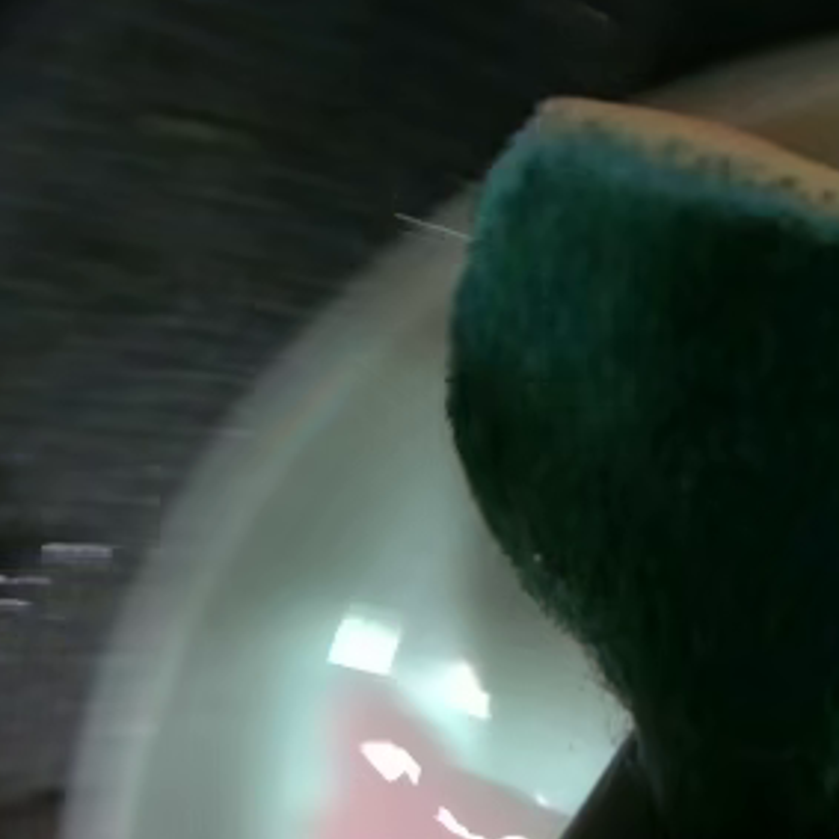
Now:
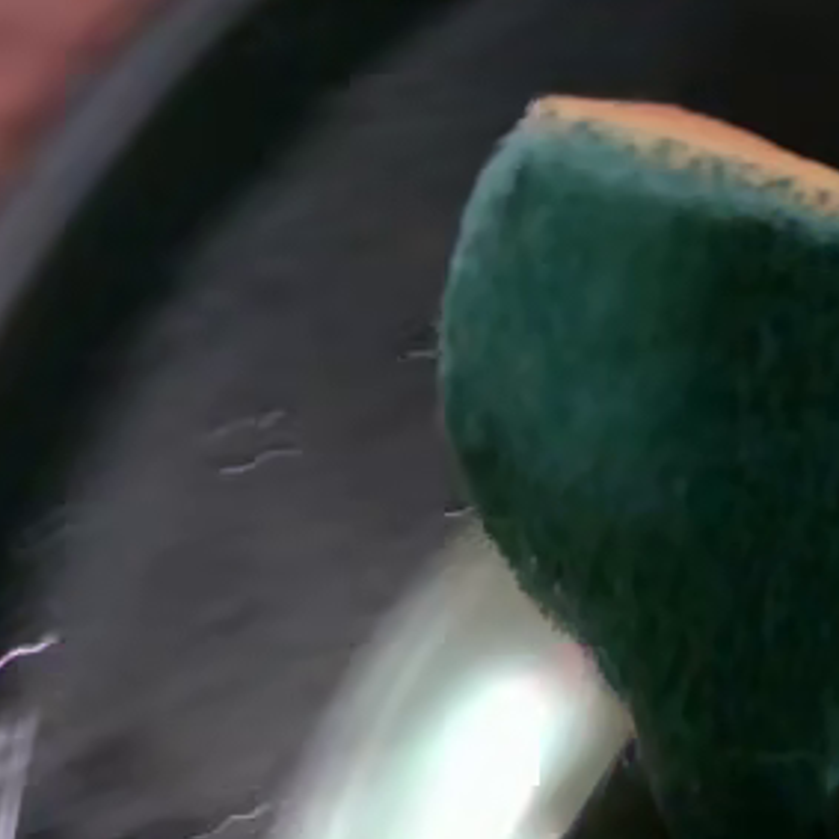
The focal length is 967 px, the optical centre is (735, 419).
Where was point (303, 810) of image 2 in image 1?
[159, 551]
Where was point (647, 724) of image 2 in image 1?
on the gripper
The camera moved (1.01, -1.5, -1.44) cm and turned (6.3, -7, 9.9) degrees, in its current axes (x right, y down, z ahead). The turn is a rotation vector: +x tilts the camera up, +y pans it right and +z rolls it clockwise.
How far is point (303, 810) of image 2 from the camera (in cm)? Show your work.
Match in image 1: (159, 551)
Lens distortion: small
Without the rotation = (159, 551) rotated by (-6.3, 7, -9.9) degrees = (334, 734)
Disparity in y = 734 - 810 = -76 px
Pixels from centre = 734 - 419 = 315 px
Depth = (focal length * move down - pixels from centre * move ahead) / disparity = (967 * (-1.5) - 315 * (-1.44)) / (-76) = (-1450.5 - (-453.6)) / (-76) = -996.9 / (-76) = 13.1 cm
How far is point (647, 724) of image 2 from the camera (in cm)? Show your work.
Match in image 1: it moves with the camera, so can't triangulate
Depth ≈ 7.2 cm
